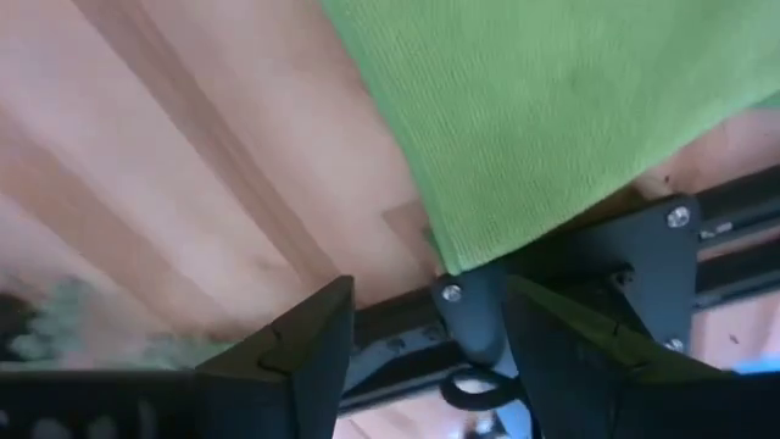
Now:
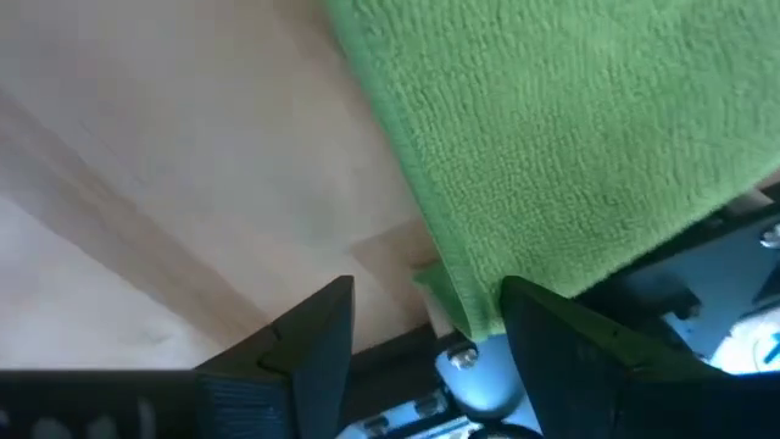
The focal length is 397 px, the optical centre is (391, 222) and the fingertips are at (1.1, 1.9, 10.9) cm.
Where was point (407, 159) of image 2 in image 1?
[410, 153]
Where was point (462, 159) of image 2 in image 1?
[443, 157]
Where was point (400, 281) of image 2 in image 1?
[415, 241]
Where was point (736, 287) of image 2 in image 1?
[664, 260]
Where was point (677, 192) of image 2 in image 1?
[580, 180]
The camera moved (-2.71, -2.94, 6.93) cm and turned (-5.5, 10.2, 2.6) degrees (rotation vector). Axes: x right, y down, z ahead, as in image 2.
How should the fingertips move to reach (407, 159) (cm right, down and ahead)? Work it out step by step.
Match in image 1: (410, 153)
Lens distortion: small
Corrected for the turn = (410, 153) rotated by (5.5, -10.2, -2.6) degrees = (334, 113)
Shift in x = 334 - 407 = -73 px
Pixels from centre = 334 - 391 = -57 px
Depth = (focal length * move right - pixels from centre * move ahead) / shift = (397 * (-2.71) - (-57) * 6.93) / (-73) = (-1075.87 - (-395.01)) / (-73) = -680.86 / (-73) = 9.3 cm
Right of the camera = (x - centre x) * depth / focal length = (407 - 391) * 9.3 / 397 = 0.4 cm
Down from the camera = (y - centre y) * depth / focal length = (159 - 222) * 9.3 / 397 = -1.5 cm
Offset = (right, down, depth) - fingertips = (0.4, -1.5, 9.3) - (1.1, 1.9, 10.9) = (-0.7, -3.4, -1.6) cm
Between the fingers? no
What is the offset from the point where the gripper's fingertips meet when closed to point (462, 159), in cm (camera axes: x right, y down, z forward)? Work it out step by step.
Match in image 1: (443, 157)
Lens distortion: small
Corrected for the turn = (443, 157) rotated by (5.5, -10.2, -2.6) degrees = (368, 117)
Shift in x = 368 - 462 = -94 px
Pixels from centre = 368 - 391 = -23 px
Depth = (focal length * move right - pixels from centre * move ahead) / shift = (397 * (-2.71) - (-23) * 6.93) / (-94) = (-1075.87 - (-159.39)) / (-94) = -916.48 / (-94) = 9.7 cm
Right of the camera = (x - centre x) * depth / focal length = (462 - 391) * 9.7 / 397 = 1.7 cm
Down from the camera = (y - centre y) * depth / focal length = (159 - 222) * 9.7 / 397 = -1.5 cm
Offset = (right, down, depth) - fingertips = (1.7, -1.5, 9.7) - (1.1, 1.9, 10.9) = (0.6, -3.4, -1.2) cm
Between the fingers? no
